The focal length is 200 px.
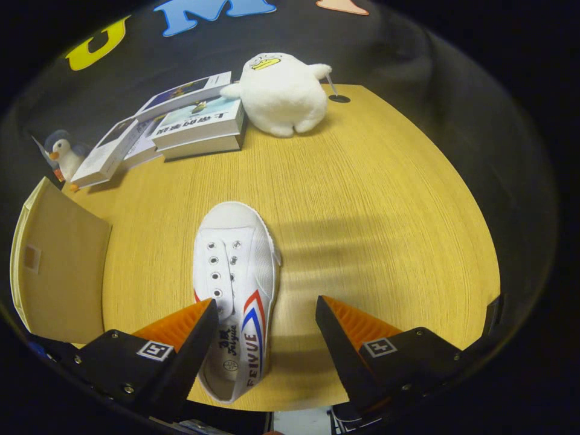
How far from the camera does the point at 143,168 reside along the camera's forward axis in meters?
0.329

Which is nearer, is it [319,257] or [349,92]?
[319,257]

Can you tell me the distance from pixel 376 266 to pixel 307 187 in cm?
14.6

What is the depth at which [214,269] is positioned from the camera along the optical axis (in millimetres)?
167

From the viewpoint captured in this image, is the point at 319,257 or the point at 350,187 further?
the point at 350,187

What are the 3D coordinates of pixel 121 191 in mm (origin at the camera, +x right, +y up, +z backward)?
(-355, 71, -308)

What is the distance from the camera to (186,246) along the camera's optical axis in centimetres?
23.9

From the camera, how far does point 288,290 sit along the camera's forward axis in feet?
0.668

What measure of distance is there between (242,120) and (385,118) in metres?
0.308

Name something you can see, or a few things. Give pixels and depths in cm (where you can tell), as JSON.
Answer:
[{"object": "wooden table", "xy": [369, 199], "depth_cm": 25.0}, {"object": "small penguin toy", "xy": [66, 154]}, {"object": "white plush duck", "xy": [281, 93], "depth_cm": 25.1}]

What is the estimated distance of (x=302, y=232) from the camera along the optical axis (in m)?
0.236

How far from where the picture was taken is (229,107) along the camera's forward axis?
284 mm

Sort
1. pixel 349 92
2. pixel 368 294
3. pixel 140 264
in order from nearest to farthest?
pixel 368 294, pixel 140 264, pixel 349 92

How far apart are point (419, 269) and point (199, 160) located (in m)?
0.392

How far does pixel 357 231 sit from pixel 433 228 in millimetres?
119

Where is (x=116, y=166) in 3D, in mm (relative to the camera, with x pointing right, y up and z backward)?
(-370, 136, -295)

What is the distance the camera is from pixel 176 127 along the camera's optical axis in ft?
0.879

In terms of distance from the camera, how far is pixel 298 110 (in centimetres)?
27.8
